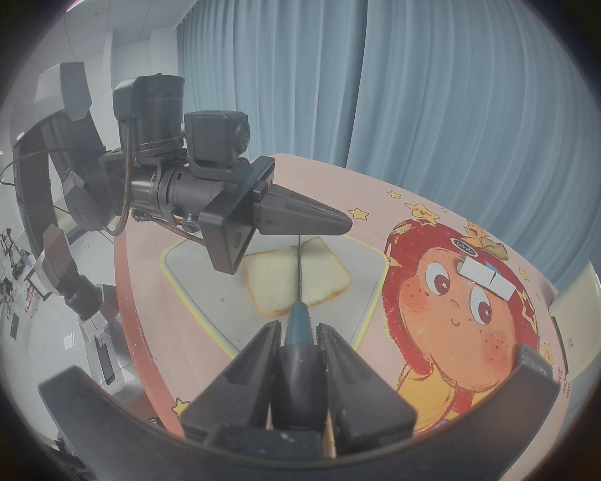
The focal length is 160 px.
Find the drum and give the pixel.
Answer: not in the image
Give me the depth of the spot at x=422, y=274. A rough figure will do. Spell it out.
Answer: eighteen centimetres
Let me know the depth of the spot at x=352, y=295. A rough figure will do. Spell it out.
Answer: sixteen centimetres
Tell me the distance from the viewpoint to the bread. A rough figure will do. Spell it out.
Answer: sixteen centimetres
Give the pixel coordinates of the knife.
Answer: x=300, y=266
